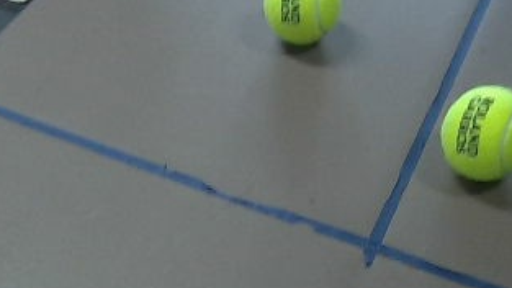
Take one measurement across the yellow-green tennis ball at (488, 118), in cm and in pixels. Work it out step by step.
Actual span ~ 7.1 cm
Edges: (488, 85), (488, 180)
Span in pixels = 180 - 85 = 95 px
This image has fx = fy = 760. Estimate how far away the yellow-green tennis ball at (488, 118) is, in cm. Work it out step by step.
Depth = focal length * actual span / span in pixels = 760 * 7.1 / 95 = 56.8 cm
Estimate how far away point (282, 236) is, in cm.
57.1
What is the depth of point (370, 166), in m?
0.615
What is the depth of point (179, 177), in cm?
61.0
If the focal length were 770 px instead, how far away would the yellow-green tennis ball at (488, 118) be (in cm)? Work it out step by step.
Depth = focal length * actual span / span in pixels = 770 * 7.1 / 95 = 57.5 cm
